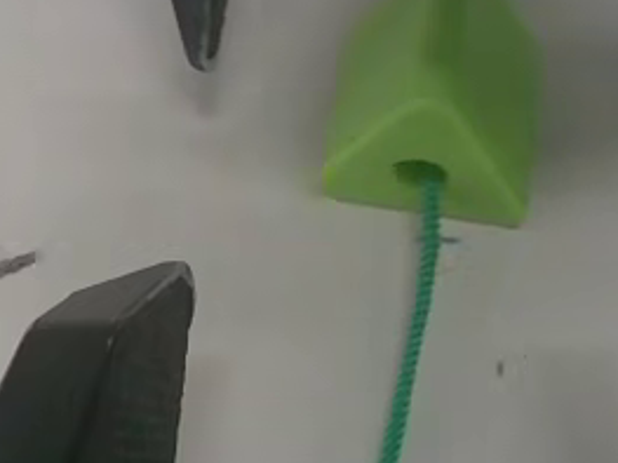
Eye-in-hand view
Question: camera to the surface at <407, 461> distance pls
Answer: around 0.127 m

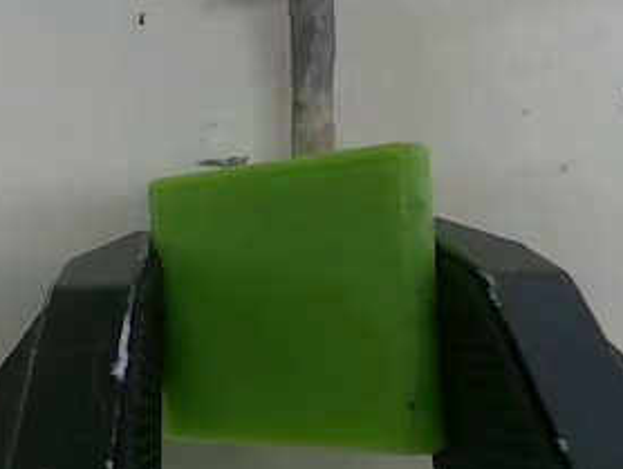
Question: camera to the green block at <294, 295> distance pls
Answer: around 0.087 m

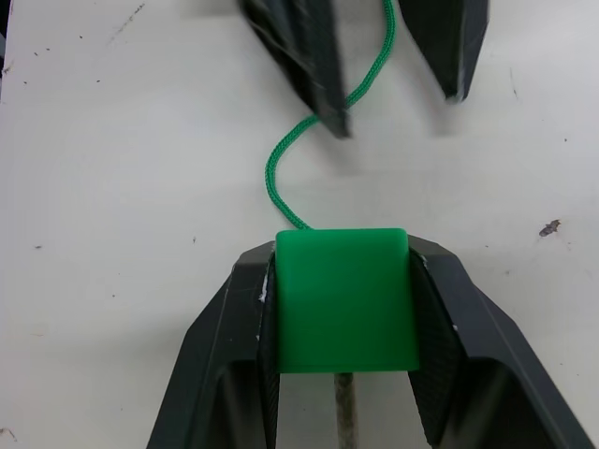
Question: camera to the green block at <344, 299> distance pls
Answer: around 0.077 m

